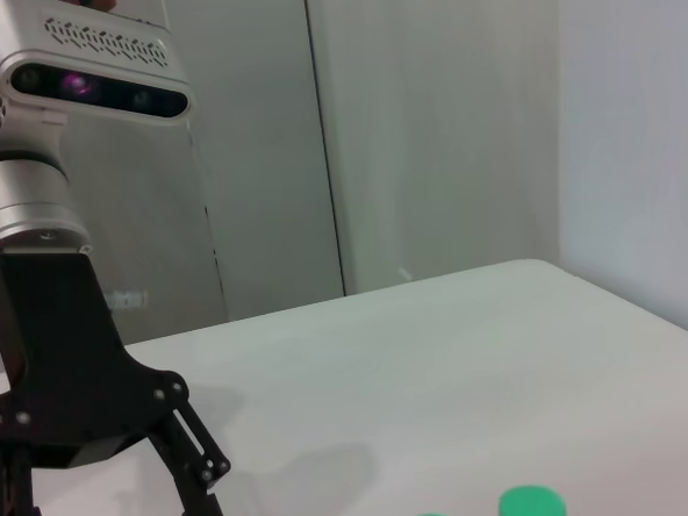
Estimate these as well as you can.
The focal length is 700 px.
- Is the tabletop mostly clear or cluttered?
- Mostly clear
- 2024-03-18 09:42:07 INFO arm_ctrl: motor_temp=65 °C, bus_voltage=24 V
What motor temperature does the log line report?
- The log line reports a motor temperature of 65 °C.
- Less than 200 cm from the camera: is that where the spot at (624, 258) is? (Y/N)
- Y
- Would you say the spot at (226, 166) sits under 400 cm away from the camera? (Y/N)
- Y
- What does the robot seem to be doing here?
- Possibly reaching for something on the table
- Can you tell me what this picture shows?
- A black robot gripper with a white camera module mounted above it hangs over a white table, with green objects at the bottom edge and pale panels behind.
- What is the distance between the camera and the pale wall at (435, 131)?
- That's 127.4 cm.
